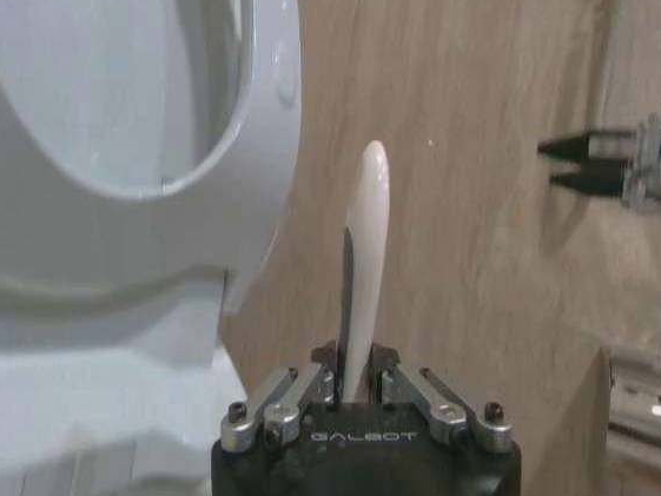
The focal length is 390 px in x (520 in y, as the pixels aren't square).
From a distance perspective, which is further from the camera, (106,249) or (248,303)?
(248,303)

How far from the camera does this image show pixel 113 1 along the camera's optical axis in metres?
0.35

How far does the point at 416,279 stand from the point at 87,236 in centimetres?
50.2

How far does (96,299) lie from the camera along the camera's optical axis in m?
0.33

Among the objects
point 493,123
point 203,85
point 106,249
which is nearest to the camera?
point 106,249

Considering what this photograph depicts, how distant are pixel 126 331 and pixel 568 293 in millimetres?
580

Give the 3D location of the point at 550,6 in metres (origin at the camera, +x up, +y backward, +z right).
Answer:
(0.295, -0.601, 0.359)

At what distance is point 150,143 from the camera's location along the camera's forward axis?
39.0 centimetres

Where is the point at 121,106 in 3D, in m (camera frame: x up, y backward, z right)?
(0.101, -0.365, -0.198)

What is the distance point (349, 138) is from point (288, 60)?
0.35 metres

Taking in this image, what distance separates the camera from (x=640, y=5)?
549 mm

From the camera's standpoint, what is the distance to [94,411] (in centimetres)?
31.6

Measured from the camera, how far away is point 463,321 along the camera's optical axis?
2.031 ft

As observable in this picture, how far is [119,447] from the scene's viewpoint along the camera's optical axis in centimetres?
32.1

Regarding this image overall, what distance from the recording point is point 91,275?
307mm

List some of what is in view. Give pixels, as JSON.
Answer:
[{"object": "white handle", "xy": [365, 245]}]

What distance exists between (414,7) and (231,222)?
0.52 m

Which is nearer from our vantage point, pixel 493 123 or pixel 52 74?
pixel 52 74
